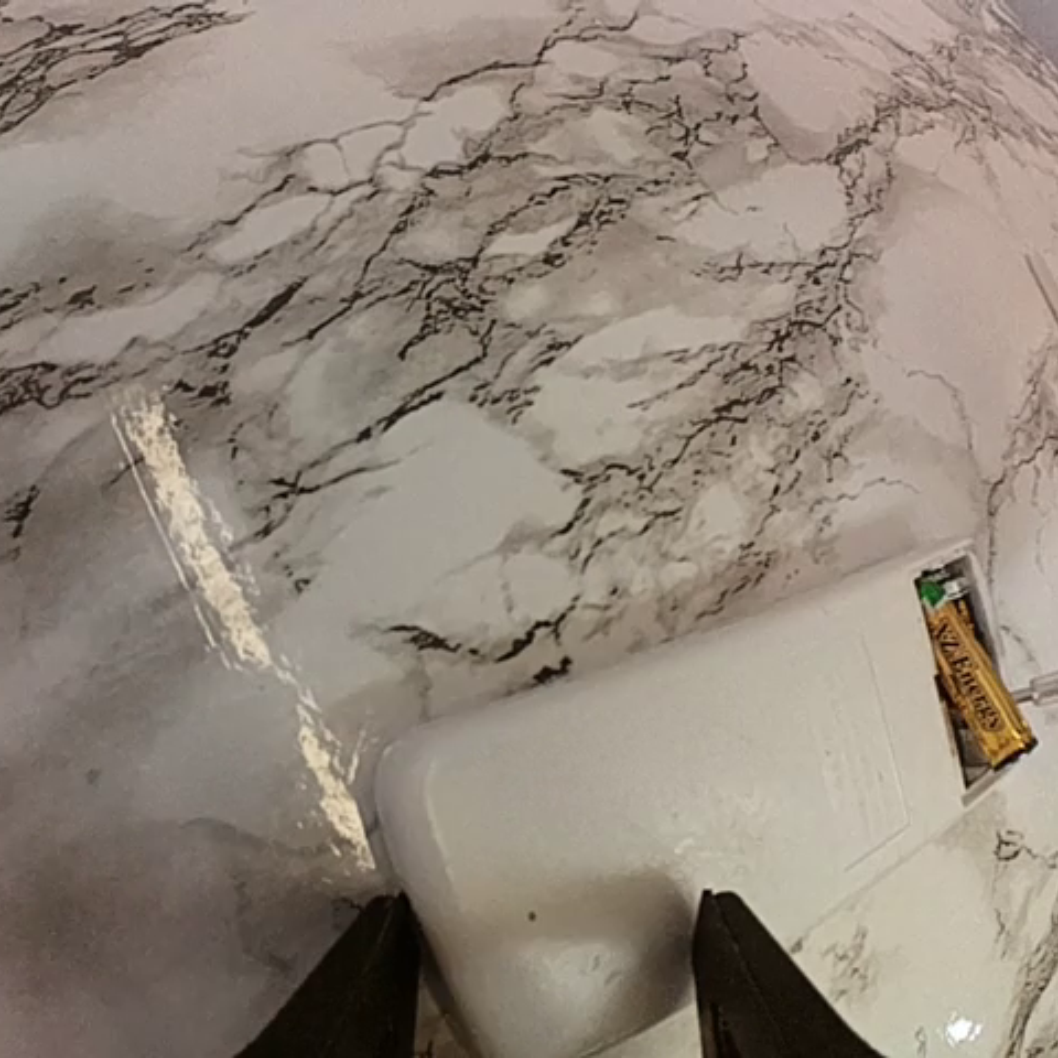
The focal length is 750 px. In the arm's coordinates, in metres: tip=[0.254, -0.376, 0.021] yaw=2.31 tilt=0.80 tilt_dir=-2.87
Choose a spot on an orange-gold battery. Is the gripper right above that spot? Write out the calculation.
Orange-gold battery: at (977, 688)
Going straight down, the gripper lands at: (554, 931)
Error right in the image ≈ 0.086 m
Error up in the image ≈ 0.032 m
Image right, in the arm's axes = (cos(yaw), sin(yaw)) = (cos(2.31), sin(2.31)) = (-0.674, 0.739)
Image up, in the arm's axes = (-sin(yaw), cos(yaw)) = (-0.739, -0.674)
Move = error right × image right + error up × image up = 0.086 × (-0.674, 0.739) + 0.032 × (-0.739, -0.674) = (-0.082, 0.042) m
Goal = tip + move = (0.254, -0.376) + (-0.082, 0.042) = (0.172, -0.334) m
Distance to move = √((-0.082)² + 0.042²) = 0.092 m
Lined up (within 0.02 m)? 0.092 ≥ 0.02, so no
